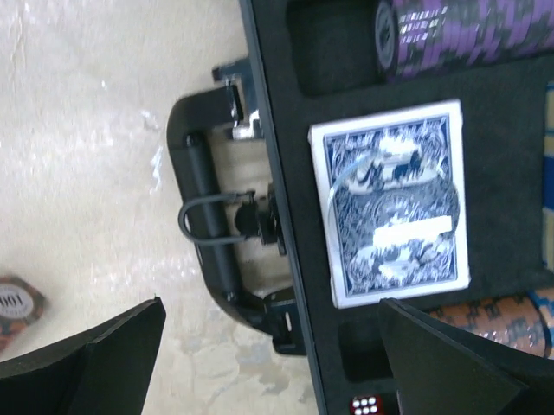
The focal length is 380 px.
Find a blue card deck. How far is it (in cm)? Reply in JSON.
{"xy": [388, 157], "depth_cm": 16.4}
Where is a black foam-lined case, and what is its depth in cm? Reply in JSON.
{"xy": [319, 84], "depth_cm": 18.1}
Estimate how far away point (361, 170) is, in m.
0.166
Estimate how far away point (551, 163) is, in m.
0.165
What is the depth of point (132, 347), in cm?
11.1
